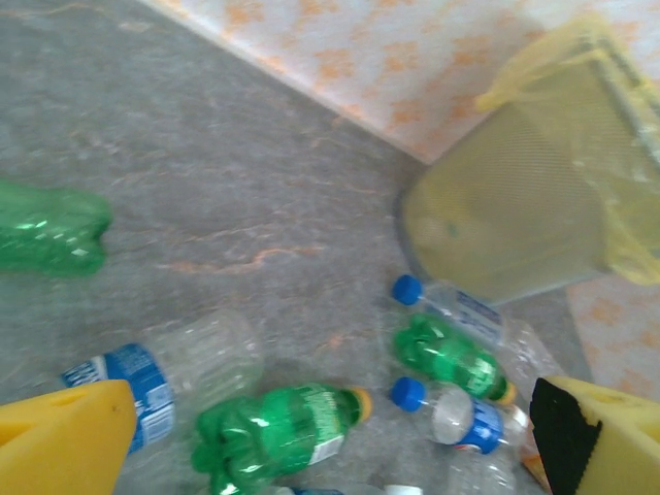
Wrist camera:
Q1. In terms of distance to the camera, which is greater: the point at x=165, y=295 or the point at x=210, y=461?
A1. the point at x=165, y=295

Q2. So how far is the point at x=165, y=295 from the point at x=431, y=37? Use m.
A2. ~0.471 metres

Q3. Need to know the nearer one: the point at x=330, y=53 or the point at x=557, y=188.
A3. the point at x=557, y=188

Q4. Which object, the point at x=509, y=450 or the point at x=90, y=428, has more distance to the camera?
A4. the point at x=509, y=450

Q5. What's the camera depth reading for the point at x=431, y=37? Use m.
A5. ~0.541 metres

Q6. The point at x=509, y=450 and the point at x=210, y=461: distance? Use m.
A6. ~0.320 metres

